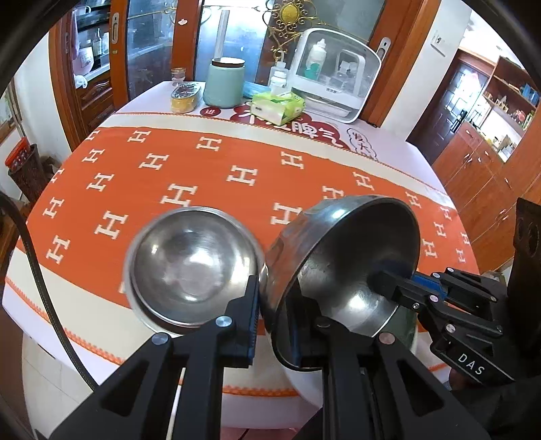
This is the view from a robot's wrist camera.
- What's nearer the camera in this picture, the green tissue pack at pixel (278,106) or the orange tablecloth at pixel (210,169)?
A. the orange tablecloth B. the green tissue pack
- A
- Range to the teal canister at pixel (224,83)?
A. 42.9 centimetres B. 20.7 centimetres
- A
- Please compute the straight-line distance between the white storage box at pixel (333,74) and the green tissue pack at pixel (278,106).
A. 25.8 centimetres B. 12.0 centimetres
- A
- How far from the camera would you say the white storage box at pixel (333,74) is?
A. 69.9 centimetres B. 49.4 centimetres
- B
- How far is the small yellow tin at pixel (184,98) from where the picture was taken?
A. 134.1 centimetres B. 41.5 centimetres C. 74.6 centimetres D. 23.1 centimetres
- B
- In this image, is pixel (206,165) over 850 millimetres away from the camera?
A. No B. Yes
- A
